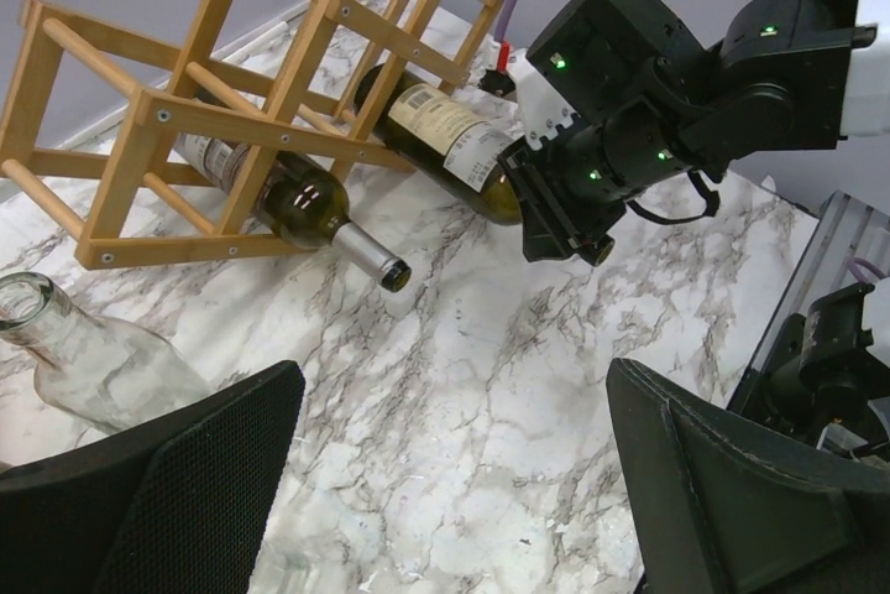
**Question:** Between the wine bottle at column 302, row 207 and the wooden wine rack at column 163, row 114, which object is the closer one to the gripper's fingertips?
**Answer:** wooden wine rack

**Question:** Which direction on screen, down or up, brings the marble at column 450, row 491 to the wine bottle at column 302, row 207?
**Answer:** up

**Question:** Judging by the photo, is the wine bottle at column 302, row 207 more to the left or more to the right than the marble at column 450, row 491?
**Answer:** left

